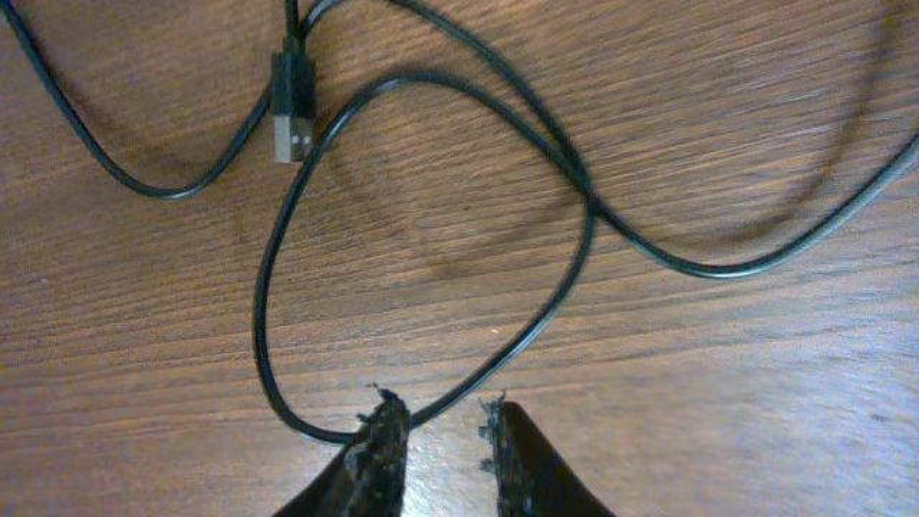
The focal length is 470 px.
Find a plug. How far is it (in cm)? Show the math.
Pixel: (292, 65)
Endpoints: (293, 36), (293, 161)
Apparent size = 161 - 36 = 125 px
Real size ≈ 3.6 cm
Distance from the camera = focal length * real size / apparent size = 470 * 3.6 / 125 = 13.5 cm
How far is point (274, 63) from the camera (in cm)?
13.1
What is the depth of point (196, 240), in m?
0.166
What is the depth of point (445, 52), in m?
0.131
